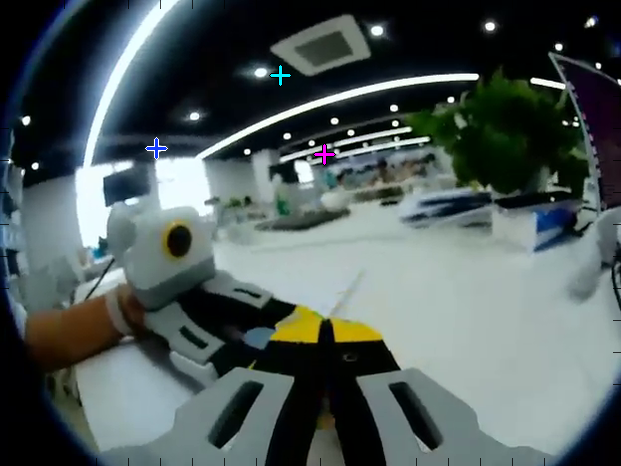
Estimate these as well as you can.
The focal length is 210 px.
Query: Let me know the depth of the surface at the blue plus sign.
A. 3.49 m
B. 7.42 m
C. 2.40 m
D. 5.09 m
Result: A. 3.49 m
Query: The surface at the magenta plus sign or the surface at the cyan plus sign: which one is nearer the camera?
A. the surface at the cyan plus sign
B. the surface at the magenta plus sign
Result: A. the surface at the cyan plus sign
